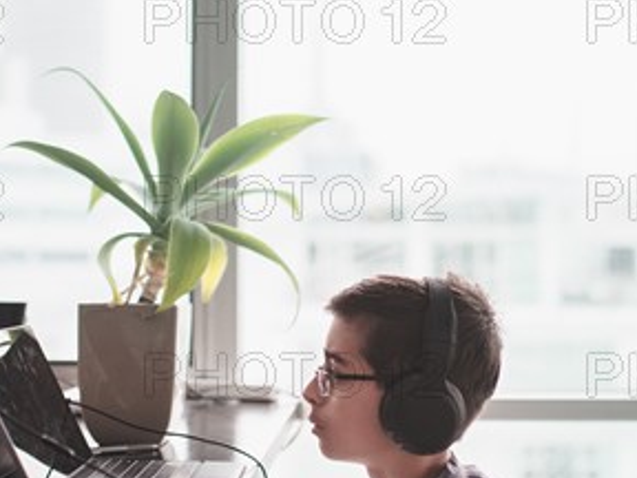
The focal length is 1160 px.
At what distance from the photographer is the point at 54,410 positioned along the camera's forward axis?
171 cm

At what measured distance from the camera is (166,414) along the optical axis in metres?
1.95

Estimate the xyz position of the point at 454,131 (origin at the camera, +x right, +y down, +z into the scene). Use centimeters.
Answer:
(34, -26, 286)

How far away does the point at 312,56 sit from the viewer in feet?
9.36

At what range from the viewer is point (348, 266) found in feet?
9.41

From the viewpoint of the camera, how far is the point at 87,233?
2884 mm

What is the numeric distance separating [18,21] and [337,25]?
0.78 metres

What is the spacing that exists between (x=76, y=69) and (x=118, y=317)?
1.12m

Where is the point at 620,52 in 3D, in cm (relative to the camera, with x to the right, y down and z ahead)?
(74, -46, 284)

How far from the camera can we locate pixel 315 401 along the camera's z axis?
5.23 ft

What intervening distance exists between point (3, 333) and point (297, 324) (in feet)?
4.11

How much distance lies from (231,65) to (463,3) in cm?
59

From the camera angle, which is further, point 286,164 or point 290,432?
point 286,164

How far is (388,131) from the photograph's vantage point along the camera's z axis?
9.38ft

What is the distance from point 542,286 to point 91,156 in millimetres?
1157

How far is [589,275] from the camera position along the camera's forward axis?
112 inches

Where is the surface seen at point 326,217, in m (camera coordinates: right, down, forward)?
(0.02, -0.05, 2.86)

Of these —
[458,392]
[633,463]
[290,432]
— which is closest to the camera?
[458,392]

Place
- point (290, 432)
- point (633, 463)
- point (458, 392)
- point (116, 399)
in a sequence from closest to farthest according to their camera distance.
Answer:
point (458, 392), point (116, 399), point (290, 432), point (633, 463)

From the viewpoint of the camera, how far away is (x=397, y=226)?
2.85m

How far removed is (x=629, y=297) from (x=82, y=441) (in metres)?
1.56

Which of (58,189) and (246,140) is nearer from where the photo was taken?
(246,140)

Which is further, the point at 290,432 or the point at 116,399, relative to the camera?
the point at 290,432
